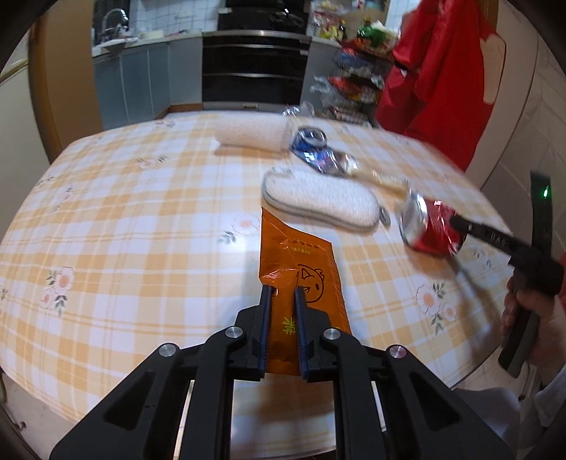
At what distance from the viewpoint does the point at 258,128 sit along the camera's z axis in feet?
1.049

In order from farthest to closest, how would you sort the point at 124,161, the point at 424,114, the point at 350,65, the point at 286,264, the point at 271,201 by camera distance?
the point at 350,65
the point at 424,114
the point at 124,161
the point at 271,201
the point at 286,264

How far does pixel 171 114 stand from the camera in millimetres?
1585

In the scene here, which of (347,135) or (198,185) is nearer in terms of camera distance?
(198,185)

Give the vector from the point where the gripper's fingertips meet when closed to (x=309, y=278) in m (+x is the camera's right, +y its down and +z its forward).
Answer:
(0.019, -0.006, 0.013)

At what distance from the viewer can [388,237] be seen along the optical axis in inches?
9.94

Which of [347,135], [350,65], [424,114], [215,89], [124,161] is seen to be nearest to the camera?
[124,161]

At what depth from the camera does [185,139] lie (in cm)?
35.4

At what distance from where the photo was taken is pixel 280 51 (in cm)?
131.5

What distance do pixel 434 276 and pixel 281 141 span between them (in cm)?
30.0

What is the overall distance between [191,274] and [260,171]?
0.180 metres

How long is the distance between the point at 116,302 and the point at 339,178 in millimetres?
307

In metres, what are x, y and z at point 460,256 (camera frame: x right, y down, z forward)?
(0.278, 0.032, 0.252)

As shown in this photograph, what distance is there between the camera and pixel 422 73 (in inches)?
16.15

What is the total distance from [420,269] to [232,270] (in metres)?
0.219

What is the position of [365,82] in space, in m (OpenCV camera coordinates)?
(0.531, -0.960, 1.048)

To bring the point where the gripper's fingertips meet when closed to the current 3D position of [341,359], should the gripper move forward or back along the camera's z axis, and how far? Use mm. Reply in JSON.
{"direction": "back", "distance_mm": 68}

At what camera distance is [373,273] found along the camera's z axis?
216 millimetres

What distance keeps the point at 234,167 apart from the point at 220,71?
177.5 centimetres

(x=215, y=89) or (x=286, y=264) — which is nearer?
(x=286, y=264)

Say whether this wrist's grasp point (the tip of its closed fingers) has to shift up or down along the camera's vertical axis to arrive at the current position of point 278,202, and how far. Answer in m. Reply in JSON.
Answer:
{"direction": "up", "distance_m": 0.071}

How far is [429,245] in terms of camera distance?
0.223 m

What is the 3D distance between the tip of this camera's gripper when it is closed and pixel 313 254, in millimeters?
43

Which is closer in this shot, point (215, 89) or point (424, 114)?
point (424, 114)

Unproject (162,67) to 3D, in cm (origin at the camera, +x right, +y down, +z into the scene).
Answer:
(-98.7, -138.9, 119.1)

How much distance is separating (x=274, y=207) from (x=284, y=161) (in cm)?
11.1

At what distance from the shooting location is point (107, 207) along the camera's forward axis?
225mm
